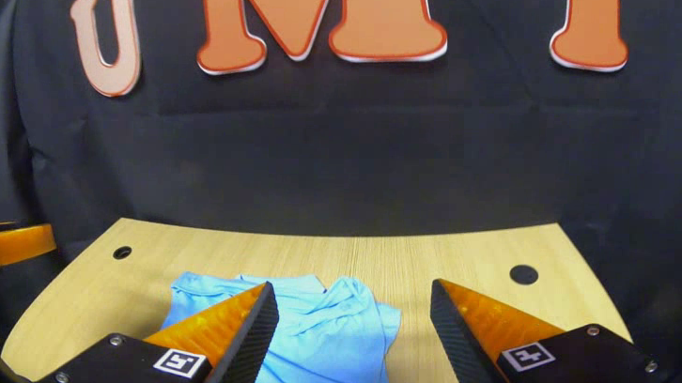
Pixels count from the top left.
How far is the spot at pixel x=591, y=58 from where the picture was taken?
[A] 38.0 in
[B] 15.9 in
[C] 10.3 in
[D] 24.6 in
C
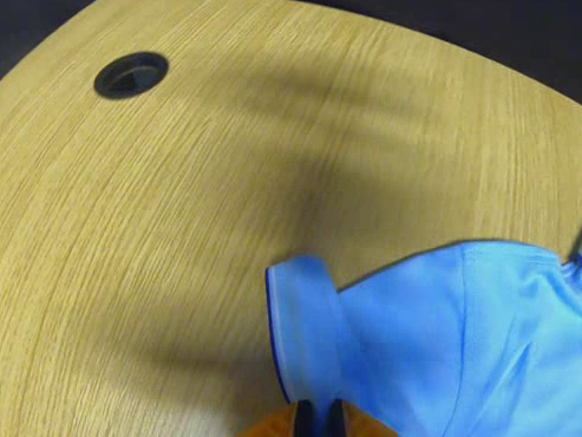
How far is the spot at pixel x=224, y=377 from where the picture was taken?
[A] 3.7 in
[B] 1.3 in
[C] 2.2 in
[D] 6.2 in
D
